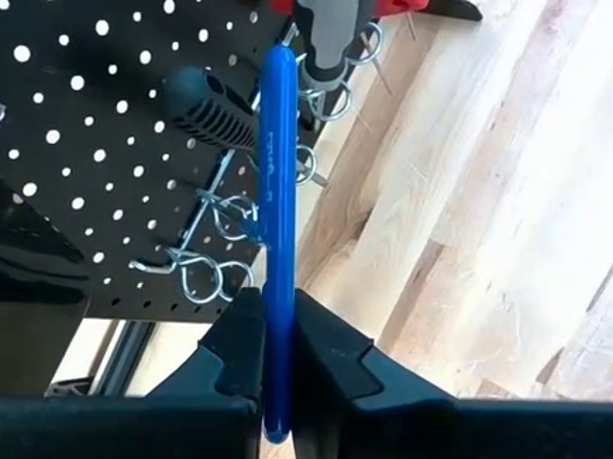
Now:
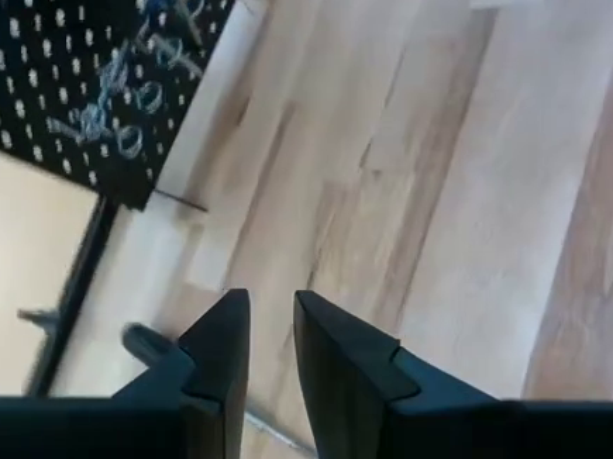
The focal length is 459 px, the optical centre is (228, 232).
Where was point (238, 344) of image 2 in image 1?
on the gripper
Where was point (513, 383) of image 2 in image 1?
out of view
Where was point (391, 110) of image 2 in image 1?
[596, 320]
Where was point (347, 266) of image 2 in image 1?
out of view
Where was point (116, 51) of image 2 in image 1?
[226, 160]
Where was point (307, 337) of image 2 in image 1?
on the gripper
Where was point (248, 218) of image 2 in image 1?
hidden
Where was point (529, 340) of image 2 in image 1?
out of view
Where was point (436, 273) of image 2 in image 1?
out of view
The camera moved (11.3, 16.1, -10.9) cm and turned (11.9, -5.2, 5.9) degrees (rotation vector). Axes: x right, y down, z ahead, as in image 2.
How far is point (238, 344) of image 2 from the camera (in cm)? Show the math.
Same point in image 1: it moves with the camera, so can't triangulate
Depth: about 7.6 cm
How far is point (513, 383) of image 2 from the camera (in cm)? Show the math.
Same point in image 1: out of view, so can't triangulate
Depth: about 23.4 cm
